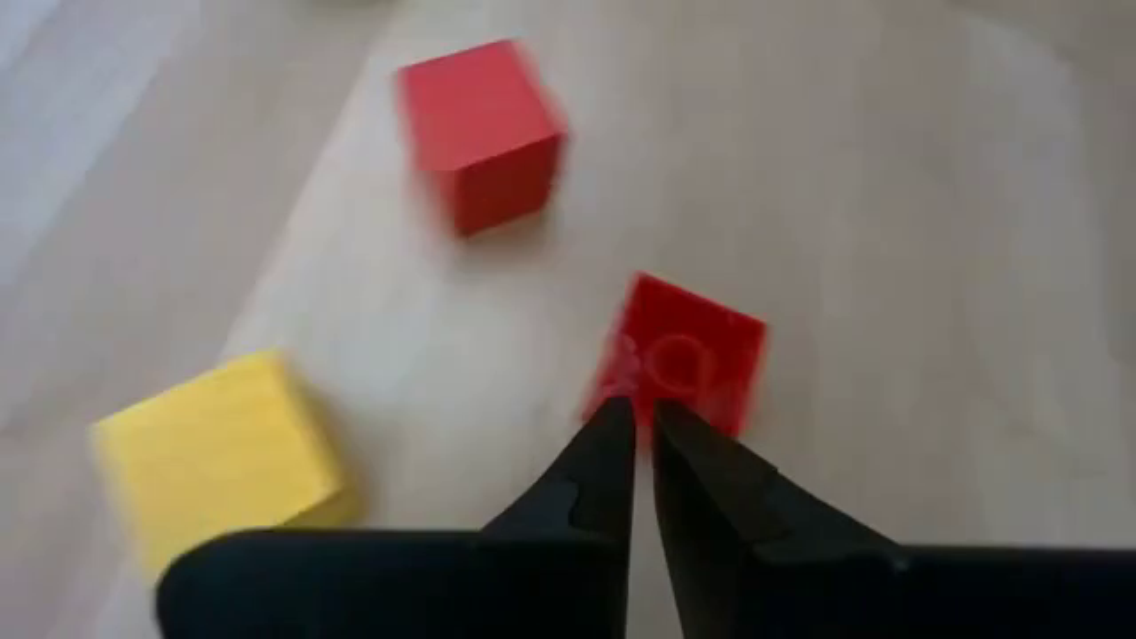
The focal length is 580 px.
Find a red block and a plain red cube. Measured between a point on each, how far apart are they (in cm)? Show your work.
Red block: at (684, 345), depth ≈ 12.4 cm
Plain red cube: at (483, 121), depth ≈ 12.6 cm
Offset across the image ≈ 6.6 cm
Depth offset = 12.6 − 12.4 = 0.2 cm
Total distance = √(offset across the image² + depth offset²) = √(6.6² + 0.2²) = 6.6 cm
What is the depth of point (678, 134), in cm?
17.1
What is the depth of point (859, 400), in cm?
15.0
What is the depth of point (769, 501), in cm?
6.6
